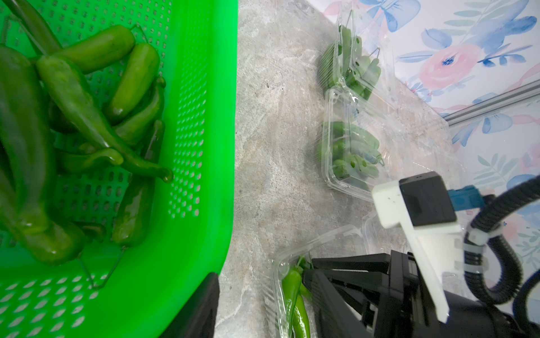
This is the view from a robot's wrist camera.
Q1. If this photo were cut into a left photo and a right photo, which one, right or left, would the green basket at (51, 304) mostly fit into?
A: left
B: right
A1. A: left

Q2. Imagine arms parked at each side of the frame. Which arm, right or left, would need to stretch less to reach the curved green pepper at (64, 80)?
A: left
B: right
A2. A: left

